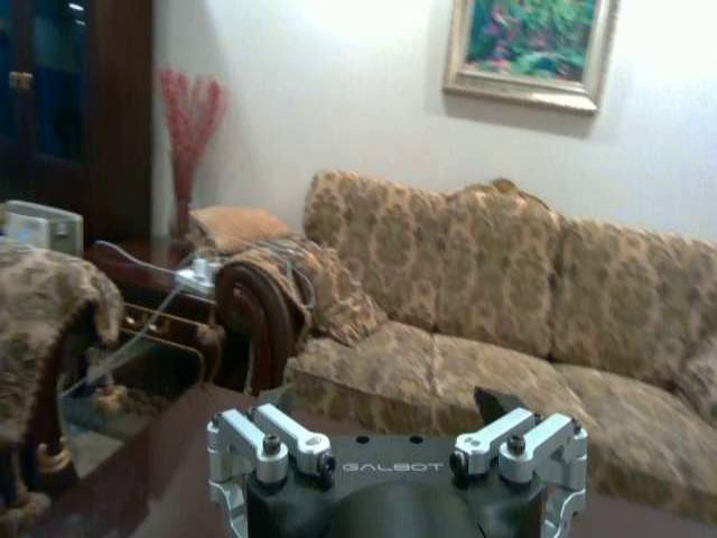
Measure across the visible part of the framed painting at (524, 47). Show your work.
Physical span ≈ 78.3 cm
Edge pixels: (450, 38), (606, 57)
Span in the image = √((606 − 450)² + (57 − 38)²) = 157 px
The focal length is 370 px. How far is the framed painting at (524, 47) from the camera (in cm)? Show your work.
Depth = focal length × physical span ÷ span in the image = 370 × 78.3 ÷ 157 = 184.5 cm
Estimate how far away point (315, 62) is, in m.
2.13
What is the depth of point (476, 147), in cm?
203.0
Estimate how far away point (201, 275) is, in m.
1.56
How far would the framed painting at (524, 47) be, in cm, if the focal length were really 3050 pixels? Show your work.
Depth = focal length × physical span ÷ span in the image = 3050 × 78.3 ÷ 157 = 1521.1 cm
